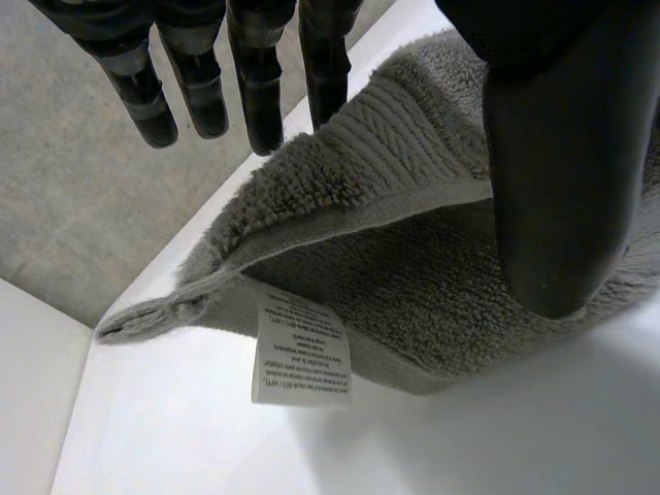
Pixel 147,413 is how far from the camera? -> 345 millimeters
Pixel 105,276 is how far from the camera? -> 668 millimeters
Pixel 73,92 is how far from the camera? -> 576 millimeters
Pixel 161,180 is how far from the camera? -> 657 millimeters
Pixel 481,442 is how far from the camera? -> 153 millimeters
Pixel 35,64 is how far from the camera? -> 551 millimeters
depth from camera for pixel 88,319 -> 671 millimeters
